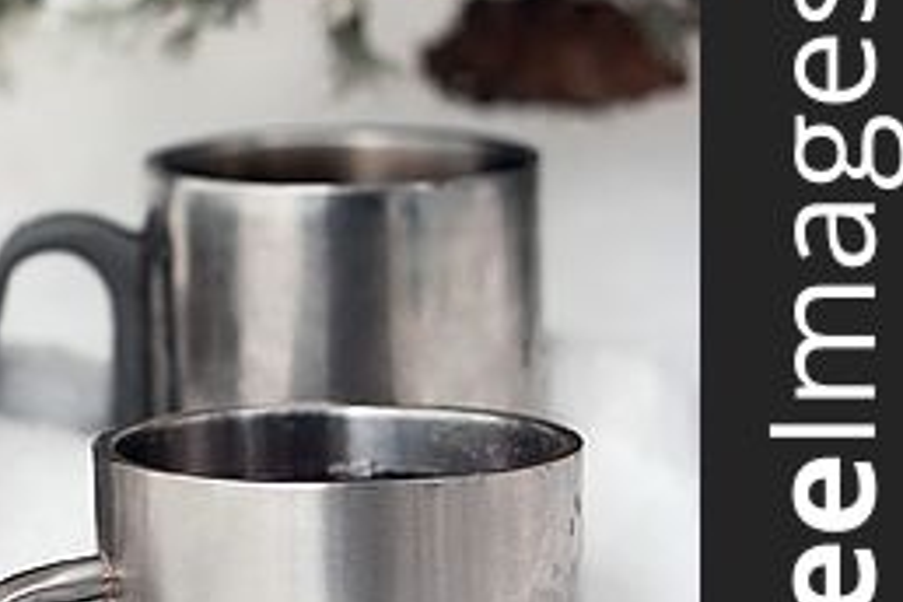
* **the mug rim at (344, 411) real-world length:** 7.9 centimetres
